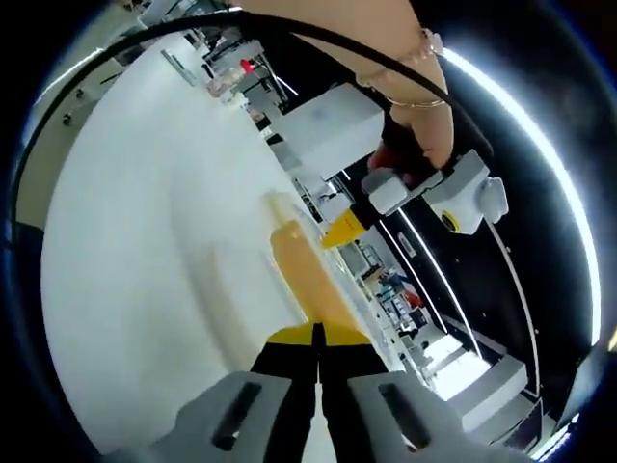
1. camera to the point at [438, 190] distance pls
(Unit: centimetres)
Close to 16.8 centimetres.
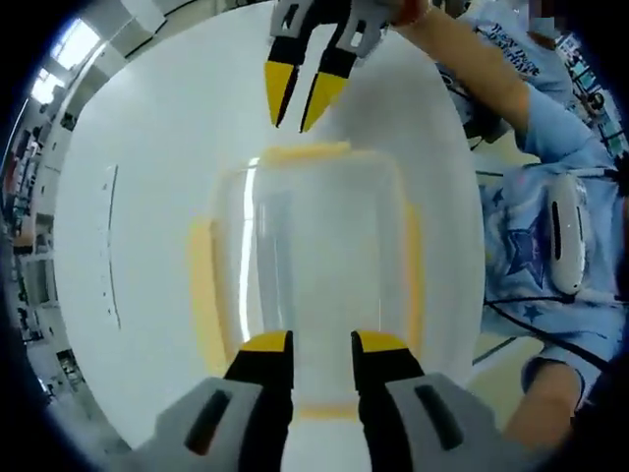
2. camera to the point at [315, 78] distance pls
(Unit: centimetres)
Close to 11.0 centimetres.
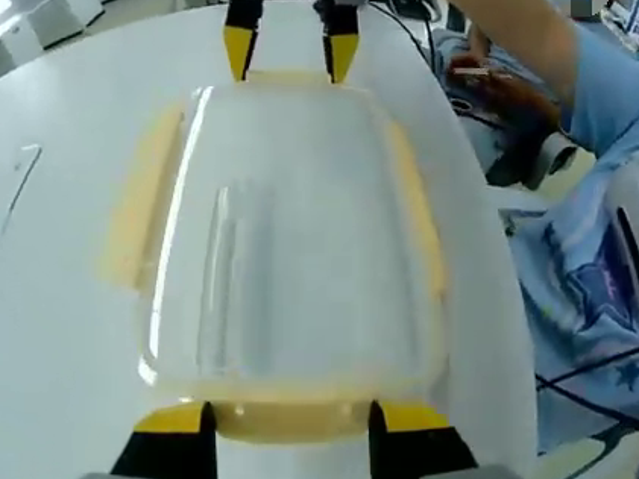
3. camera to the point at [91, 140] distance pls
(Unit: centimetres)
Close to 32.0 centimetres.
